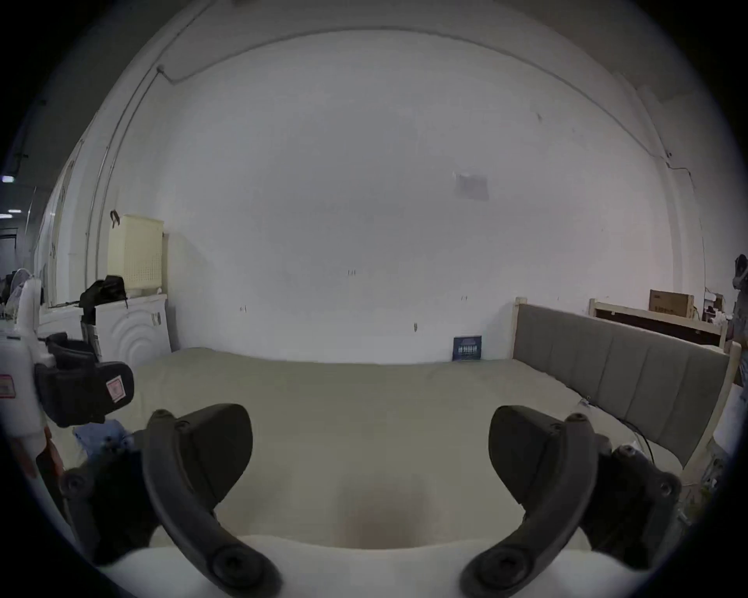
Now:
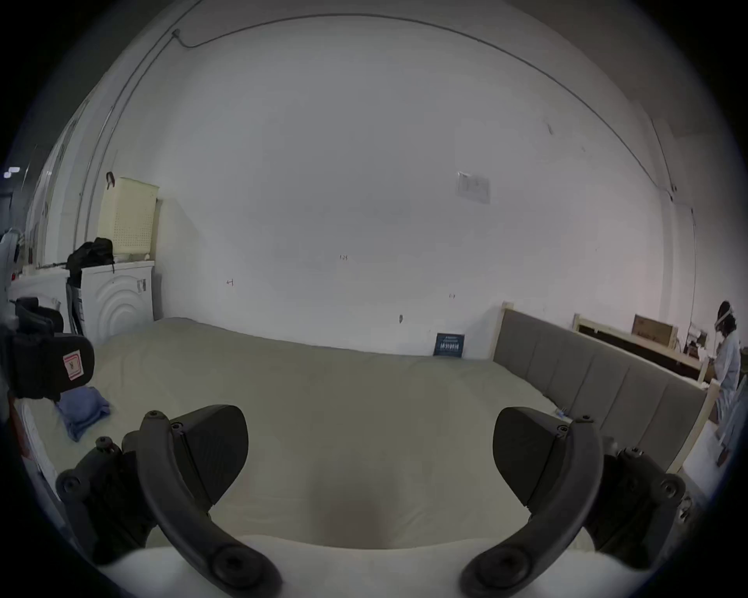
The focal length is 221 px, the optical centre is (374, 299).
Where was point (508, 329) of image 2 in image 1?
[524, 325]
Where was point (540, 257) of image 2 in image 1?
[547, 247]
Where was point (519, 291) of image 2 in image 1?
[530, 285]
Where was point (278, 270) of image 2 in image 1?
[288, 292]
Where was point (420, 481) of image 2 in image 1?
[446, 488]
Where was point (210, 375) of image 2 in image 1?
[231, 400]
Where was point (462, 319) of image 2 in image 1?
[477, 320]
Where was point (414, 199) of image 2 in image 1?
[414, 206]
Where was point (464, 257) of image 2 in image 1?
[471, 258]
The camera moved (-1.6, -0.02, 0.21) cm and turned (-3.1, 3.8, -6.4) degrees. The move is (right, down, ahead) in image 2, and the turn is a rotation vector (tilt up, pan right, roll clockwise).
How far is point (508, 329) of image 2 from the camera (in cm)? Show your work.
Same point in image 1: (524, 325)
Lens distortion: too large to triangulate
Depth by eye ≈ 103.3 cm
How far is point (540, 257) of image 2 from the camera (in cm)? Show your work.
Same point in image 1: (547, 247)
Lens distortion: too large to triangulate
Depth by eye ≈ 116.0 cm
